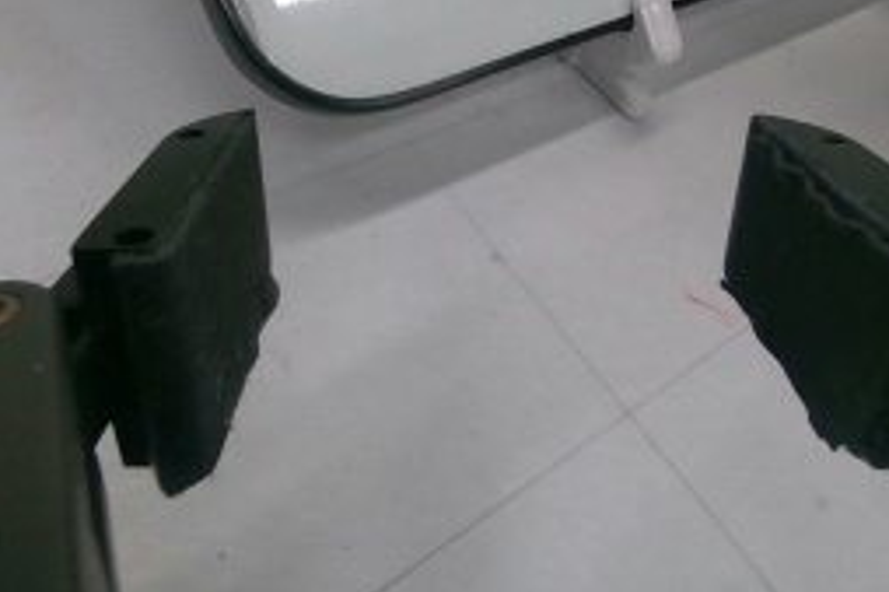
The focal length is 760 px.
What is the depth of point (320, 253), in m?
0.181
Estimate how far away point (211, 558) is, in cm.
13.7
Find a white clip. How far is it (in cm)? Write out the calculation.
Position in the image: (617, 57)
Edges: (602, 90), (674, 18)
Size in pixels = √((674 - 602)² + (90 - 18)²) = 102 px
Real size ≈ 3.0 cm
Distance from the camera = focal length · real size / size in pixels = 760 · 3.0 / 102 = 22.4 cm
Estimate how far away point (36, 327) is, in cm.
7.4
